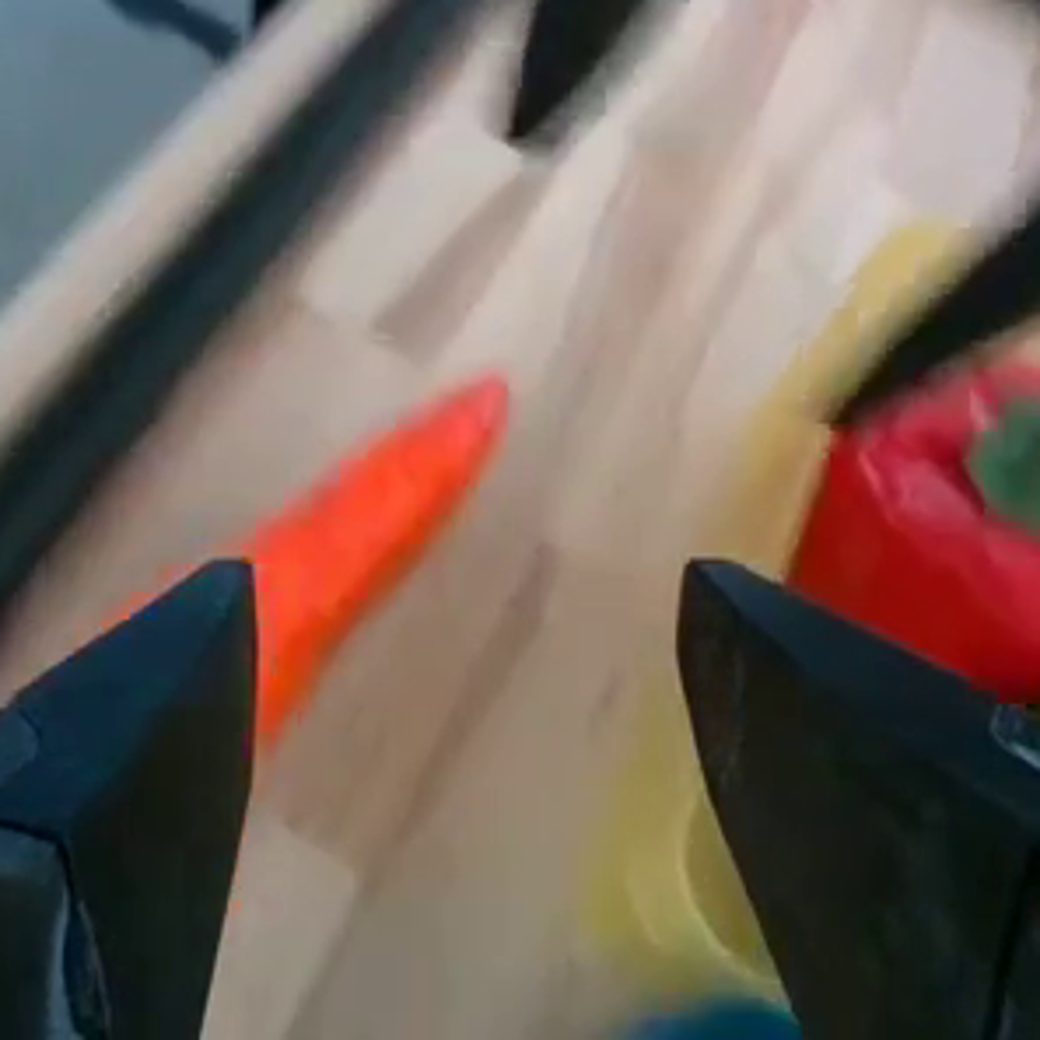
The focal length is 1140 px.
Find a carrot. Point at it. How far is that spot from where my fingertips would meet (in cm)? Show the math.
Where the fingertips would meet: at (469, 619), depth: about 11.0 cm
Carrot: at (362, 523), depth: about 25.0 cm
Ahead = object depth - fingertip depth = 25.0 - 11.0 = 14.0 cm
Right of the fingertips: about -1.1 cm
Down from the fingertips: about 0.3 cm
Distance = sqrt(ahead^2 + right^2 + down^2) = sqrt(14.0^2 + (-1.1)^2 + 0.3^2) = 14.0 cm
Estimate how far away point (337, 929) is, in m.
0.231
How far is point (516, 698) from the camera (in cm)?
26.3
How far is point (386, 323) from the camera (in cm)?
30.4
